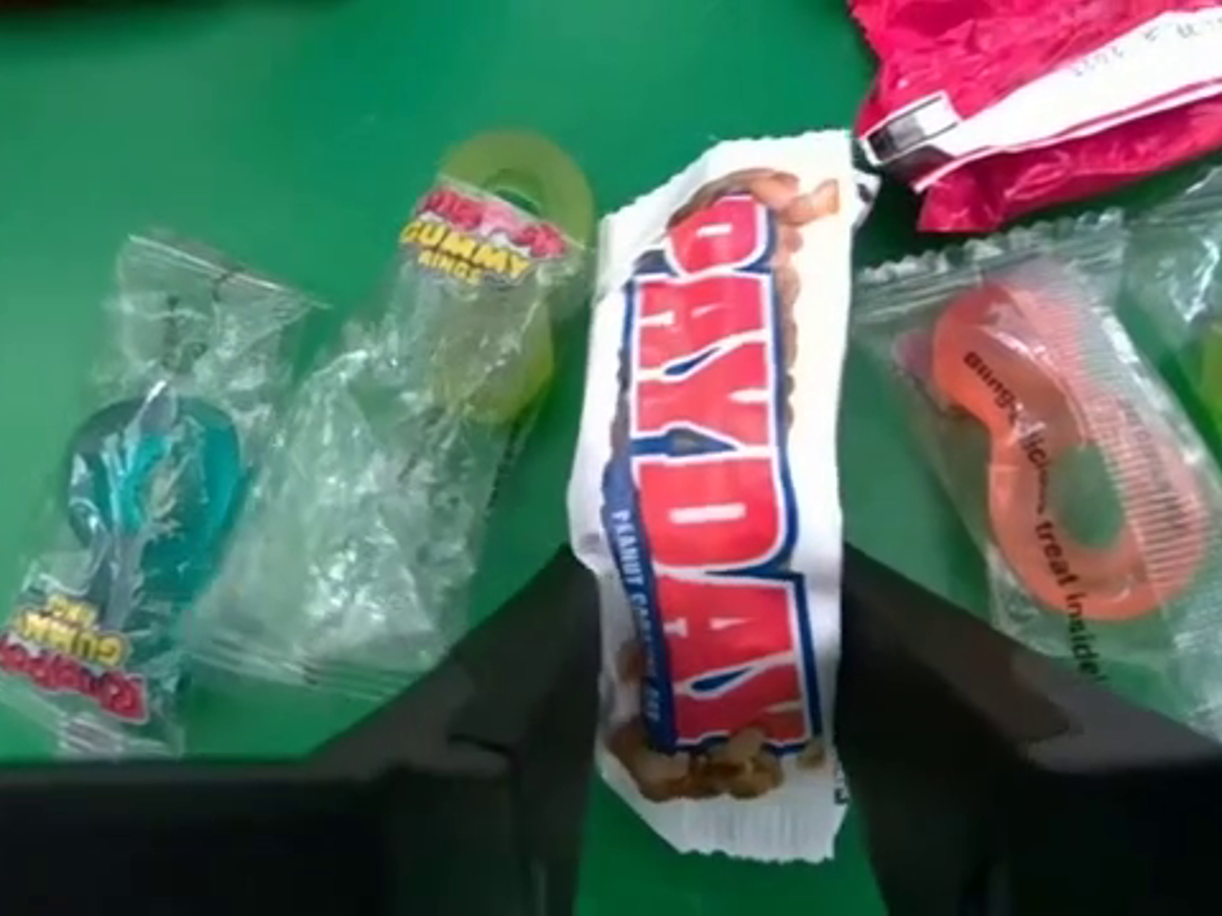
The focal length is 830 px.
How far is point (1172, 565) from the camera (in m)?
0.10
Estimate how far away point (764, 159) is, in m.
0.10
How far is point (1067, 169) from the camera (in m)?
0.11
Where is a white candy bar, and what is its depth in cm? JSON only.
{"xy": [715, 483], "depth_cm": 8.7}
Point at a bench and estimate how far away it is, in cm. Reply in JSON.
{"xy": [108, 126], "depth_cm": 14.2}
